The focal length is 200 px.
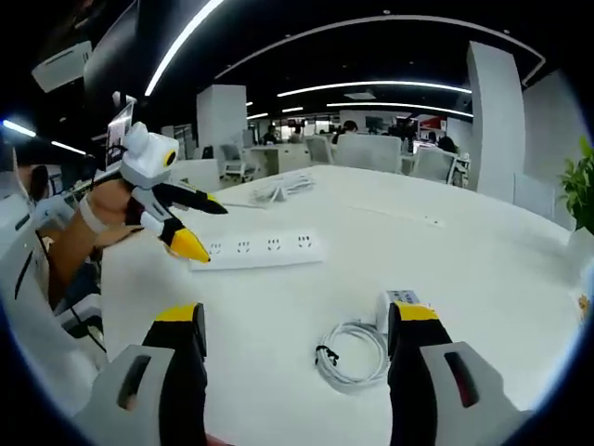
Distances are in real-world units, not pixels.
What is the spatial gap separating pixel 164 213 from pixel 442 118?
220.29 inches

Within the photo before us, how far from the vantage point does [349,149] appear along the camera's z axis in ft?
4.020

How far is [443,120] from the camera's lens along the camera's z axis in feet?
11.108

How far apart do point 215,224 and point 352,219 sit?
30.5cm

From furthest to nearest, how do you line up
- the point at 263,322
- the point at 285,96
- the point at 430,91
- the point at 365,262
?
1. the point at 285,96
2. the point at 430,91
3. the point at 365,262
4. the point at 263,322

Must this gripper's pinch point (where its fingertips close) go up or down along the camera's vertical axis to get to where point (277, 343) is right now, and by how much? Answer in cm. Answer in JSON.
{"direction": "down", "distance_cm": 6.1}

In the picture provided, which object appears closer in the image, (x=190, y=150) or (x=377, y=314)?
(x=377, y=314)

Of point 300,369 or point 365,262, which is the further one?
point 365,262

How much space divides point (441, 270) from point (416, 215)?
225 millimetres

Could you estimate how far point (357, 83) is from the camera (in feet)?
12.010

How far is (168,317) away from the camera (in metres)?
0.077

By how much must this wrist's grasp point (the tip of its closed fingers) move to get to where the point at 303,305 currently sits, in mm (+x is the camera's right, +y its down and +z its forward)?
(-4, 39, 80)

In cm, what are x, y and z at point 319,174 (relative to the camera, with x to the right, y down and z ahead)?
(10.7, -22.1, 88.8)

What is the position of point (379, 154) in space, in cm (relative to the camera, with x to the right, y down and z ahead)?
(51.1, -41.6, 108.9)

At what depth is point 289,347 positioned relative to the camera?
158mm

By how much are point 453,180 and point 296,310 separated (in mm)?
2117

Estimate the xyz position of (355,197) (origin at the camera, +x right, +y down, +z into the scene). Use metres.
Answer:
(0.174, -0.072, 0.555)

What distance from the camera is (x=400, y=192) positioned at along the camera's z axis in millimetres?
598

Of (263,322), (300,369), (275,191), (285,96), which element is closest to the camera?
(300,369)

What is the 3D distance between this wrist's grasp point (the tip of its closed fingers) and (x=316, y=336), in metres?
0.070

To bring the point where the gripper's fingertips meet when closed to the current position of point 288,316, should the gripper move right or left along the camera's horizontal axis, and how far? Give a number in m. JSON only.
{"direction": "left", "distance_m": 0.020}

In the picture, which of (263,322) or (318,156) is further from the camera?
(318,156)

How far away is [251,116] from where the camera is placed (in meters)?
5.000

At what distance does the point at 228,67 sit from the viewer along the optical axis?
311.8 cm

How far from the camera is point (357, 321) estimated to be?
6.82 inches

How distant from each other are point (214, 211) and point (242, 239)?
0.235 ft

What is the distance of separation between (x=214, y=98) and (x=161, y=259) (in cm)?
500.2
